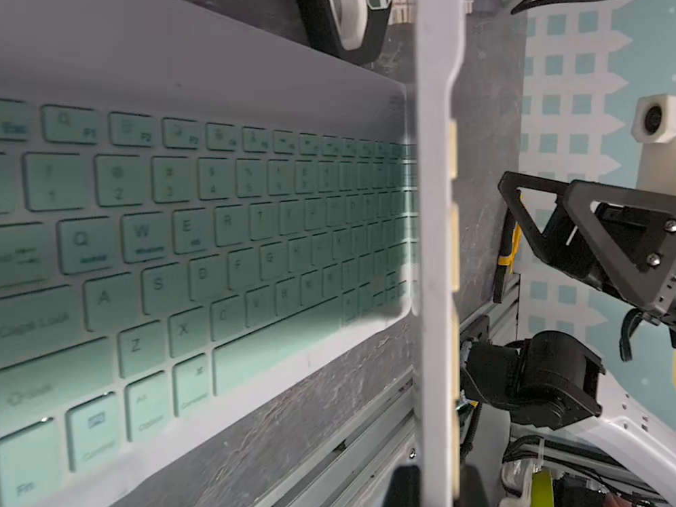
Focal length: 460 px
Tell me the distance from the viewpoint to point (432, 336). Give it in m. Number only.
0.069
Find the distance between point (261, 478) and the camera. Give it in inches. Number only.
10.1
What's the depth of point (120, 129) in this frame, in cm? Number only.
14.4
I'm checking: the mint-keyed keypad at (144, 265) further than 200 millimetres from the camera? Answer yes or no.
no
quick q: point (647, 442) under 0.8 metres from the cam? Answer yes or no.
yes
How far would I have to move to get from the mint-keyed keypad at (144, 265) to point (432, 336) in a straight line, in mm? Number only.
111
